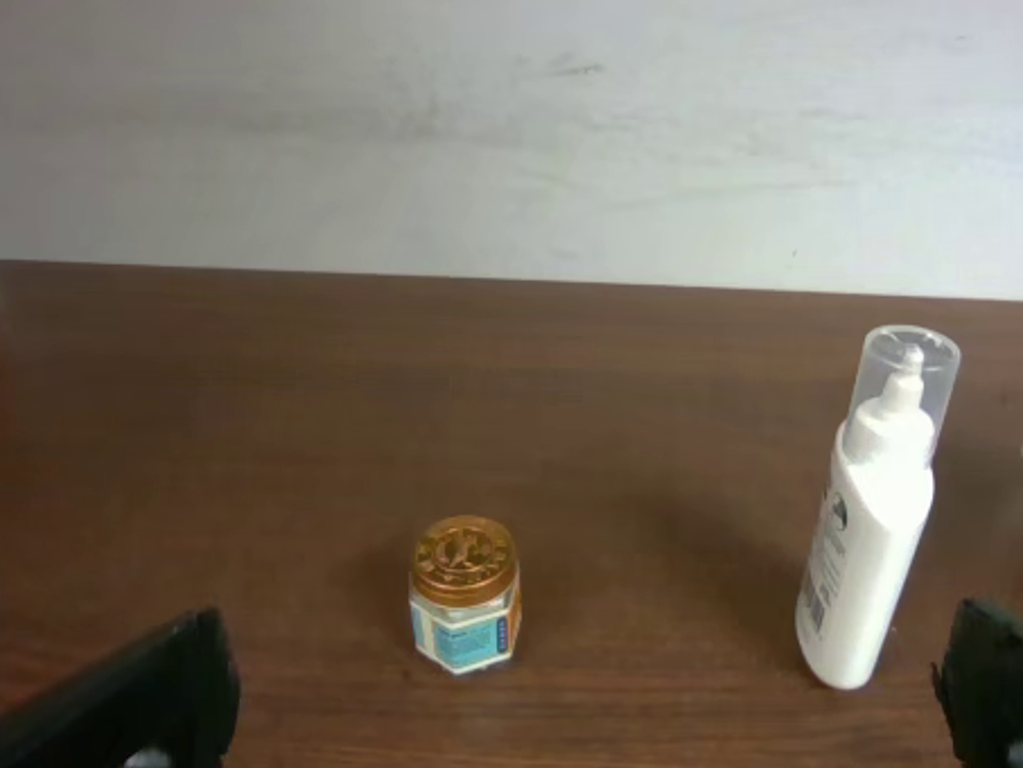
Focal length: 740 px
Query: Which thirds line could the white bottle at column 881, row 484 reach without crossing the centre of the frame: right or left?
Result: right
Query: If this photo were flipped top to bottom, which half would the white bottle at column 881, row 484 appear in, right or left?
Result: right
